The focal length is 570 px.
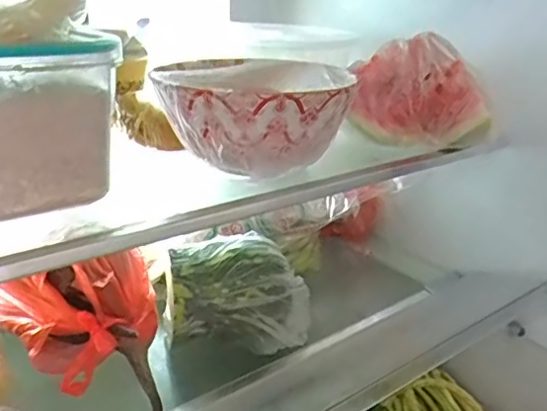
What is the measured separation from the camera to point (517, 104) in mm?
663

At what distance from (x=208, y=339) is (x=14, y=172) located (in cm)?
23.7

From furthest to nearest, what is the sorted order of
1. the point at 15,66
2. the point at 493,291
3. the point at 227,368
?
the point at 493,291 → the point at 227,368 → the point at 15,66

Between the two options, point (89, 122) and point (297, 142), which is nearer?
point (89, 122)

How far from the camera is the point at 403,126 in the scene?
20.81 inches

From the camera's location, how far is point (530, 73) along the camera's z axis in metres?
0.573

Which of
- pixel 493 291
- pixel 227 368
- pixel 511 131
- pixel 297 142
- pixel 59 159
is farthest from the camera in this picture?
pixel 511 131

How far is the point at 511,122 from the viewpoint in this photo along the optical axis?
2.357ft

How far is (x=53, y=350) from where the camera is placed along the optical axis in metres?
0.447

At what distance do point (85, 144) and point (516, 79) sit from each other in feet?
1.547

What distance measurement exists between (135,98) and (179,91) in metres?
0.156

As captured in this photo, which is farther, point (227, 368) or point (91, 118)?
point (227, 368)

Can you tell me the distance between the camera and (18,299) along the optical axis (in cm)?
46.8

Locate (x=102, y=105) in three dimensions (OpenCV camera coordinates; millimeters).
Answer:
(-108, -63, 361)

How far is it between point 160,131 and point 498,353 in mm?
447

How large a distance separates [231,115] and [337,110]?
81 millimetres

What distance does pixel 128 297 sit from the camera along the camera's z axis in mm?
450

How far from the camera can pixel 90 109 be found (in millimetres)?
356

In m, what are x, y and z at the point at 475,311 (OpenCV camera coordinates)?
(0.243, 0.128, 0.686)

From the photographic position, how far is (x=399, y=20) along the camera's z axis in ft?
2.553

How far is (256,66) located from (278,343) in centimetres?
24.4

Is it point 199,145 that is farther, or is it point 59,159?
point 199,145

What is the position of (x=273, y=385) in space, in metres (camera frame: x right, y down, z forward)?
(0.000, 0.139, 0.440)
